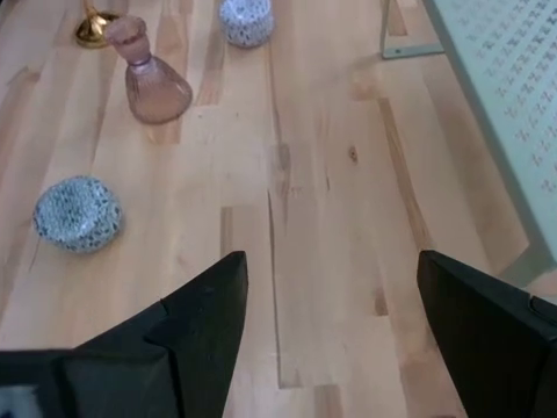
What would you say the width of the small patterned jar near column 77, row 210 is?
6.7 cm
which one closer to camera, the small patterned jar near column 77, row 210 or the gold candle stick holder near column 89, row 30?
the small patterned jar
